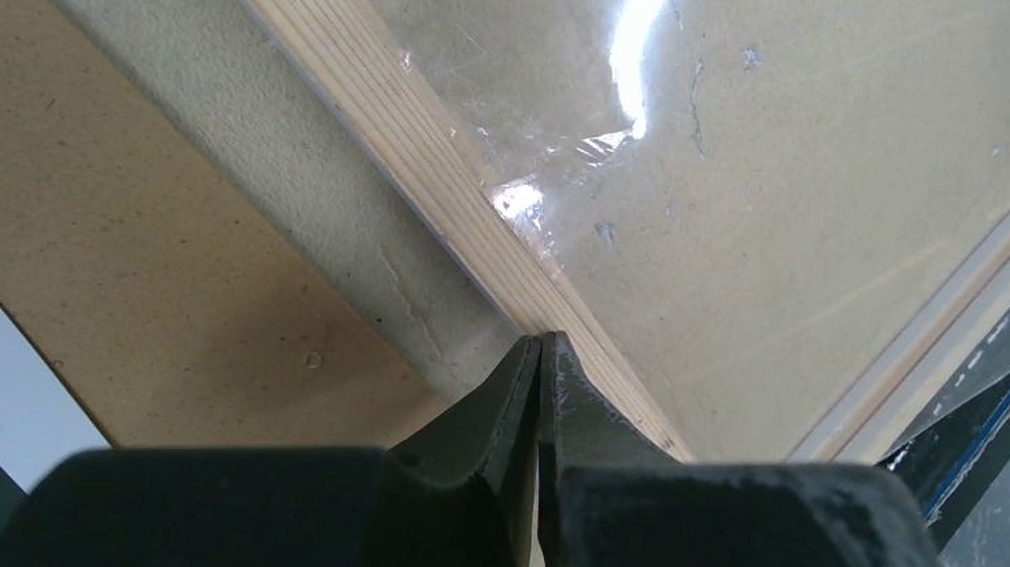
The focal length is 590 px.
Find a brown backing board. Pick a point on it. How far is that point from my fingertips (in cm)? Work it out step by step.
Where the fingertips would meet: pixel (543, 346), depth ≈ 14.8 cm
Brown backing board: pixel (176, 312), depth ≈ 12.0 cm
Ahead = object depth − fingertip depth = 12.0 − 14.8 = -2.8 cm
Right of the fingertips ≈ -7.4 cm
Down from the fingertips ≈ -1.1 cm
Total distance = √(ahead² + right² + down²) = √((-2.8)² + (-7.4)² + (-1.1)²) = 8.0 cm
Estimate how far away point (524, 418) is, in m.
0.095
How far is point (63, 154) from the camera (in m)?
0.104
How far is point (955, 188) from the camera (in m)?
0.261
